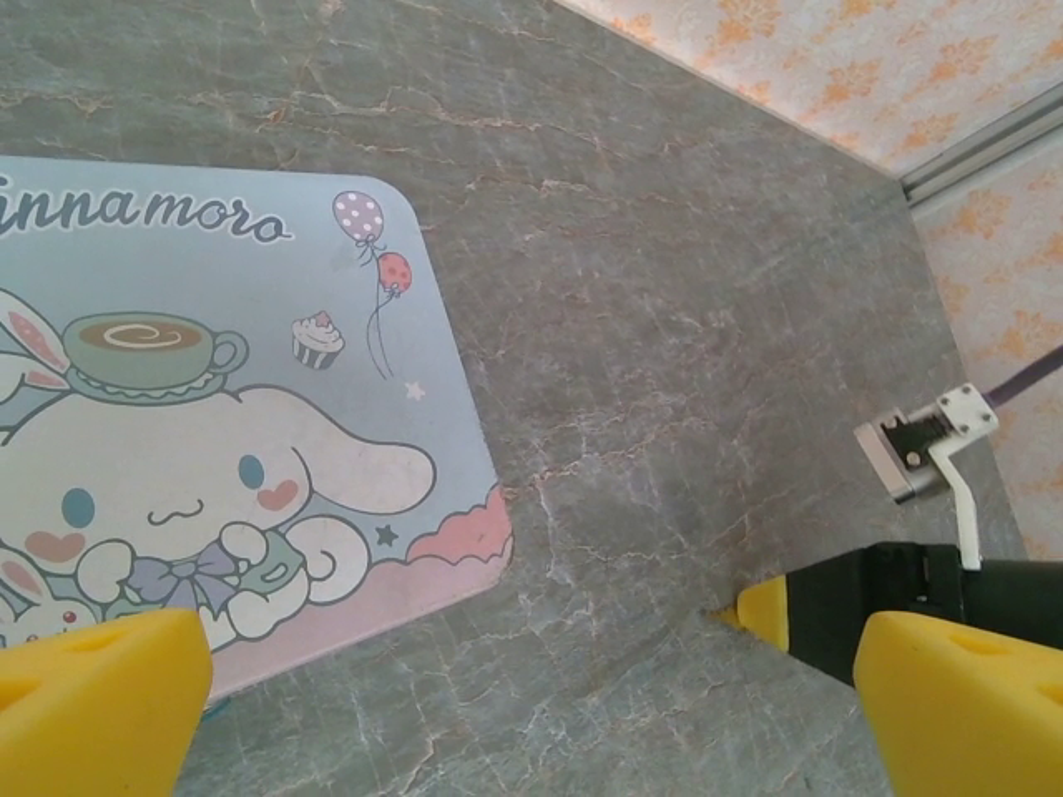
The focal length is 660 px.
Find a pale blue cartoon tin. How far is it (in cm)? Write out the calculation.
Location: (218, 417)
Edges: (256, 171), (256, 679)
Span in pixels = 679 - 171 = 508 px
Physical span ≈ 13.0 cm
Distance from the camera = focal length × physical span / span in pixels = 660 × 13.0 / 508 = 16.9 cm
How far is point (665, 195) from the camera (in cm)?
42.1
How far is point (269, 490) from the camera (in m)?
0.155
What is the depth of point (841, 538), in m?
0.407
